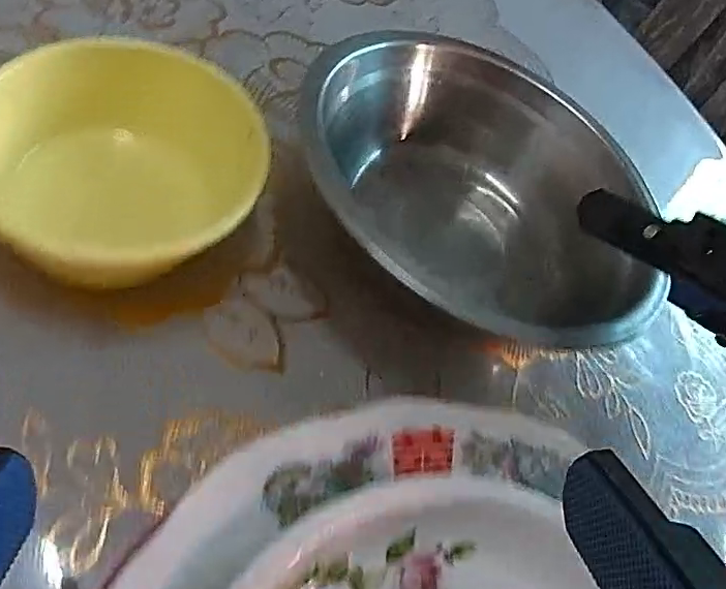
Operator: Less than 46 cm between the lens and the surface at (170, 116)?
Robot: yes
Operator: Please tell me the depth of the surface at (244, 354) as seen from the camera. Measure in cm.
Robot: approximately 21.9 cm
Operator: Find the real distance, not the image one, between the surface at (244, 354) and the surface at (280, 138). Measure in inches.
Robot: approximately 4.6 in
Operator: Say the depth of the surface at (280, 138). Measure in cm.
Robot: approximately 28.7 cm
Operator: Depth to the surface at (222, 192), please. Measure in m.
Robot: approximately 0.225 m
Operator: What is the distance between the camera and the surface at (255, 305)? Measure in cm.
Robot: approximately 23.3 cm
